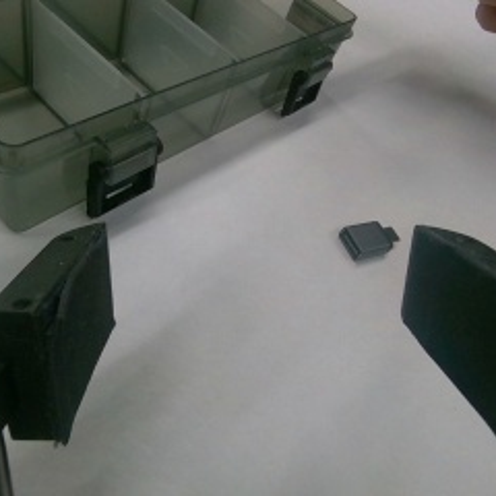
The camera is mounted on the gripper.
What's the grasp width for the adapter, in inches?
0.6
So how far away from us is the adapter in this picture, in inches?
7.4
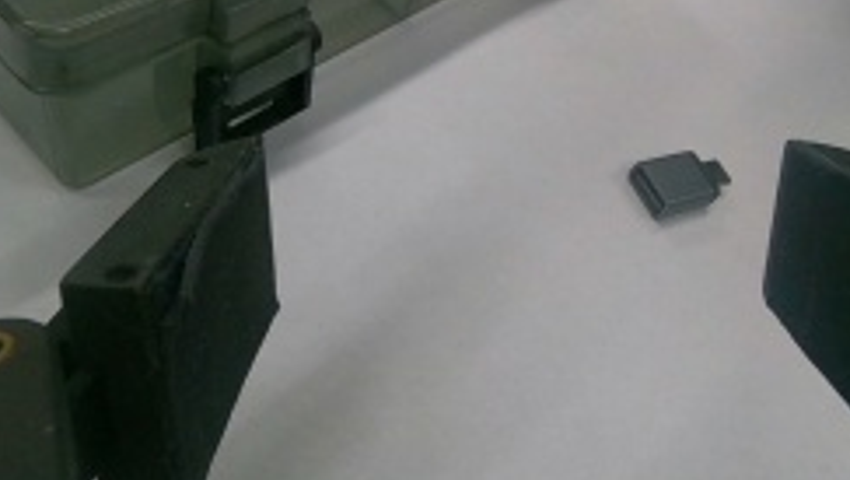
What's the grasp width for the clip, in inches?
0.6
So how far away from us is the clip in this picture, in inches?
7.4
